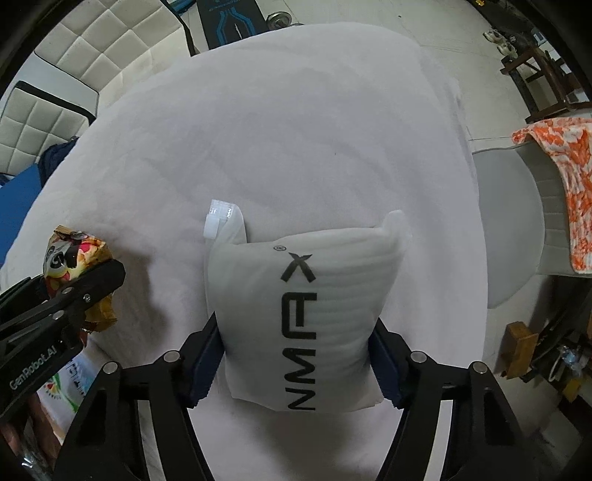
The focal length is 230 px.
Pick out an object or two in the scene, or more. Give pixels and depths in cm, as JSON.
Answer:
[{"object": "white foam pouch", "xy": [300, 315], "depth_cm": 8.6}]

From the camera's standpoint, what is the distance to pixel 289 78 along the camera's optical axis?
0.12 metres

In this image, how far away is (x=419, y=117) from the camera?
0.11m

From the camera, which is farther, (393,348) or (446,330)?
(446,330)

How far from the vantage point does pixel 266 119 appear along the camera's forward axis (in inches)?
4.76

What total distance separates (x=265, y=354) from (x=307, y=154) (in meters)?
0.11

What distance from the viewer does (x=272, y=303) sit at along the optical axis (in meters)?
0.09

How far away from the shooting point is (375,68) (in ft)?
0.36

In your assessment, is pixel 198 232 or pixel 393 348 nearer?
pixel 393 348

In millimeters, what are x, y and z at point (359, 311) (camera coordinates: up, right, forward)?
(-24, 26, 87)

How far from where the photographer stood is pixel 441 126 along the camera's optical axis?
4.46 inches

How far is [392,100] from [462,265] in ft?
0.39

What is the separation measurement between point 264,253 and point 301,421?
0.509 feet

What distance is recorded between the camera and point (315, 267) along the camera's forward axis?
0.278 feet

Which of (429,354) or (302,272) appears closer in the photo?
(302,272)

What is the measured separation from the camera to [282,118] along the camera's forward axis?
0.12m

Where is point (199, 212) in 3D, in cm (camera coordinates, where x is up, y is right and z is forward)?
(2.4, -5.9, 13.2)

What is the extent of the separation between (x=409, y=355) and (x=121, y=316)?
0.686ft
